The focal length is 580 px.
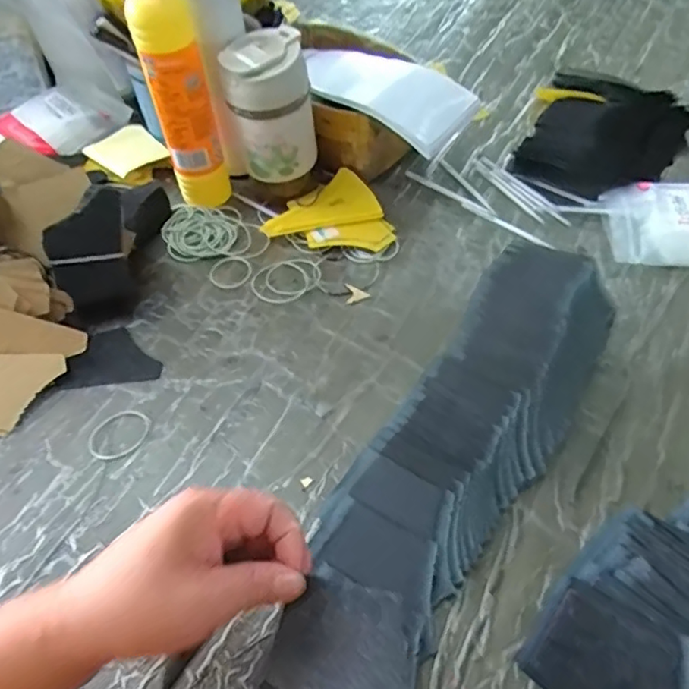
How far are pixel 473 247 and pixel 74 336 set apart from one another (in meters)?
0.38

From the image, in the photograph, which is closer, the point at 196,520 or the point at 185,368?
the point at 196,520

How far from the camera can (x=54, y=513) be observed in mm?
432

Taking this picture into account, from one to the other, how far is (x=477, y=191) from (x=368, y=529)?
1.286 feet

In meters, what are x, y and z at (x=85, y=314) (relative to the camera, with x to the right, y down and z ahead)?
(-0.240, -0.028, 0.538)

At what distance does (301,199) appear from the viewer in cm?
61.7

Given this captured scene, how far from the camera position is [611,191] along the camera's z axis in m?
0.59

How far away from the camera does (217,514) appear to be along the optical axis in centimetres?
28.7

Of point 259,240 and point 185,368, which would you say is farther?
point 259,240

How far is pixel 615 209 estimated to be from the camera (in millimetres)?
573

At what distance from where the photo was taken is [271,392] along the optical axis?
49.1 cm

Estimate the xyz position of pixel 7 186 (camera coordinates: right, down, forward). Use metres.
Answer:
(-0.316, -0.148, 0.543)

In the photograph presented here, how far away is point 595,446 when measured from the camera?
1.444ft

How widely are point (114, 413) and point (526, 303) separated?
1.151 ft

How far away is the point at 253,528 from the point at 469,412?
20.8cm

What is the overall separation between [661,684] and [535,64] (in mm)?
719

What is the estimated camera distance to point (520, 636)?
0.37m

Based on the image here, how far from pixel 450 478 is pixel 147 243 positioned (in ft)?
1.31

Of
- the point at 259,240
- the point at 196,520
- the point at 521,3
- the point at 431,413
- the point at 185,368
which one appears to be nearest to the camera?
the point at 196,520

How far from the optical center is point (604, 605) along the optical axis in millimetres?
347

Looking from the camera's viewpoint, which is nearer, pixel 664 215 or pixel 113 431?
pixel 113 431

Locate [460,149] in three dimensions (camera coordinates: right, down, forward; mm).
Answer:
(137, -230, 681)

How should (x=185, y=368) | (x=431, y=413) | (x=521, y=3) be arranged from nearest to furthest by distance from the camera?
(x=431, y=413) → (x=185, y=368) → (x=521, y=3)
